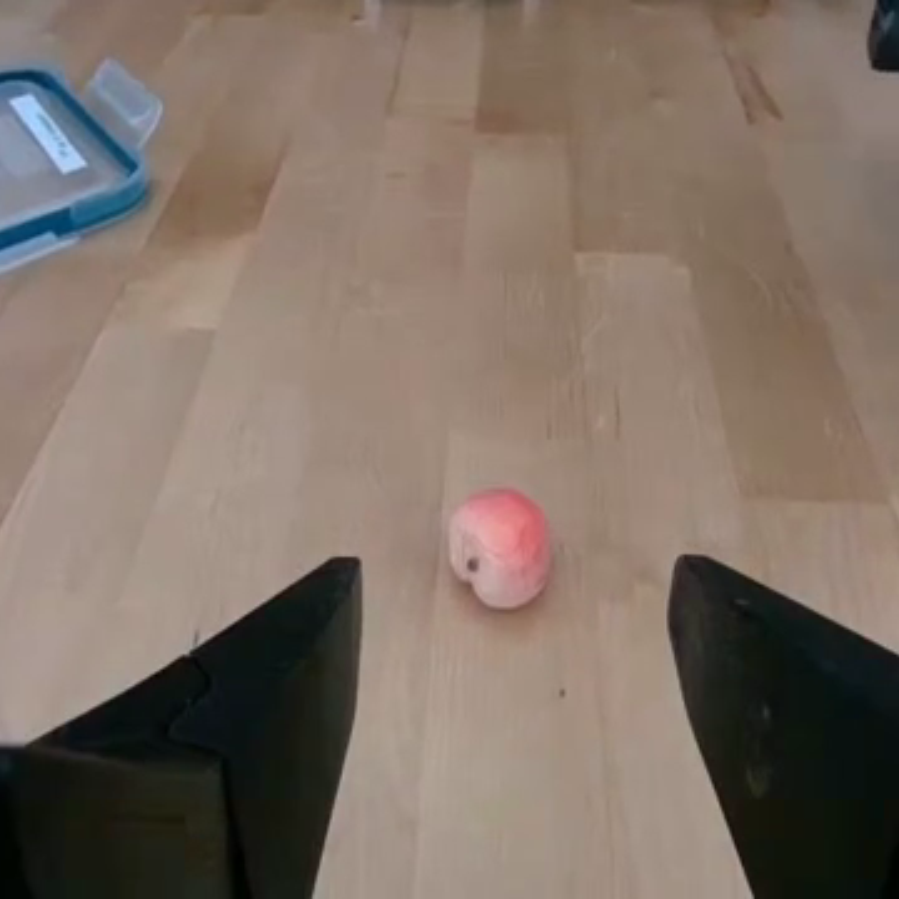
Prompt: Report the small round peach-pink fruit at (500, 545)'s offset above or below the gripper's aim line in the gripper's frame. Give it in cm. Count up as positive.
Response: -4.2

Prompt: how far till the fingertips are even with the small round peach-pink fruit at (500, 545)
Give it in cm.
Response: 10.2

